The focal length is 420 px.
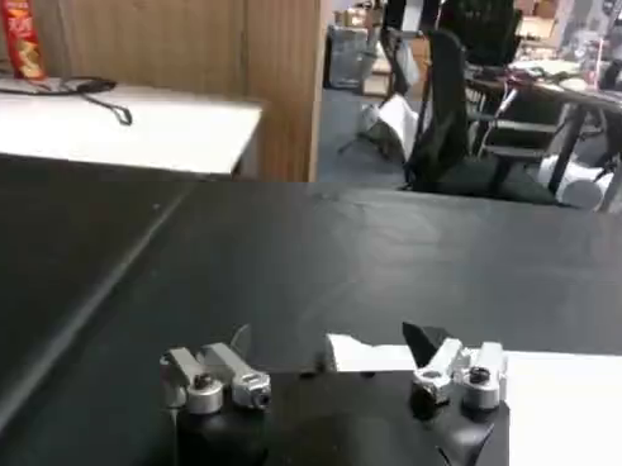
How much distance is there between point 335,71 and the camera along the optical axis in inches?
242.13

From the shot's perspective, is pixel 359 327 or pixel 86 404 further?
pixel 359 327

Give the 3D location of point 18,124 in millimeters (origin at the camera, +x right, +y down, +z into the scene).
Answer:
(-508, -188, 718)

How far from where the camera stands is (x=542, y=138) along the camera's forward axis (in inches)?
139.78

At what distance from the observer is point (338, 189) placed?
1.804ft

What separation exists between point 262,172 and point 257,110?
0.835ft

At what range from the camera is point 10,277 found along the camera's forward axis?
329mm

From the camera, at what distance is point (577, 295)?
37.7cm

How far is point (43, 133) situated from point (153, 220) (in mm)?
408

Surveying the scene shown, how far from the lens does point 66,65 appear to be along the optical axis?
1.201 metres

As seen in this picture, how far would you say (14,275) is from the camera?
33.1cm

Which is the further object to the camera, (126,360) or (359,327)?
(359,327)

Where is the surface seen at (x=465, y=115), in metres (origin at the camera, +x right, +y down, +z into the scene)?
(0.554, -0.420, 1.498)

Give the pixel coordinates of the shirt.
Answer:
[352, 355]

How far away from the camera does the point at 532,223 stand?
0.507 meters

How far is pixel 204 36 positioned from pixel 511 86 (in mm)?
1553

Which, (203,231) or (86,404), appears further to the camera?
(203,231)

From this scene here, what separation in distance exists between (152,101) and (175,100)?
0.171ft
